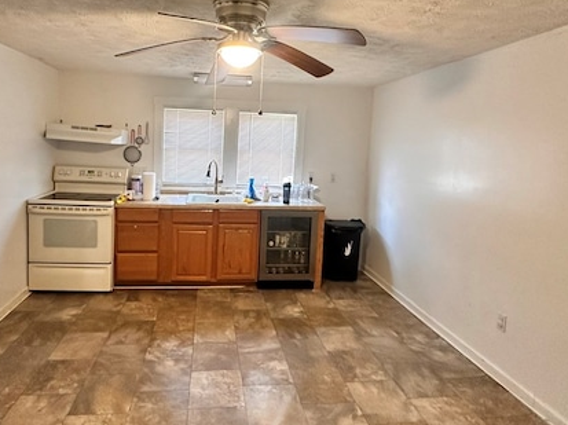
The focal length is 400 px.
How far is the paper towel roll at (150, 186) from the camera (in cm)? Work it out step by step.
Endpoints: (149, 171), (149, 201)
Physical span ≈ 32.7 cm
Span in the image = 201 - 171 = 30 px
Depth = focal length · physical span / span in the image = 400 · 32.7 / 30 = 436.0 cm
